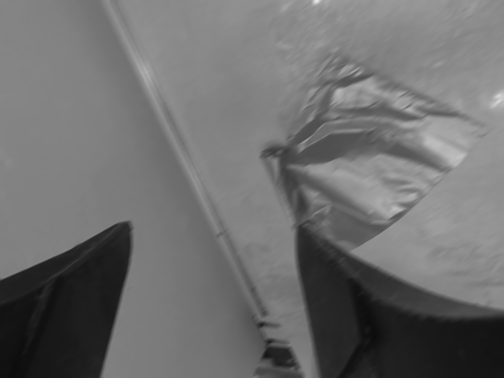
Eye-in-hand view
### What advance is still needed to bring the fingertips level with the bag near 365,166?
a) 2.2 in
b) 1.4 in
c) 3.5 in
c

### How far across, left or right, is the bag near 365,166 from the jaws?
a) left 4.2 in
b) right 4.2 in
b

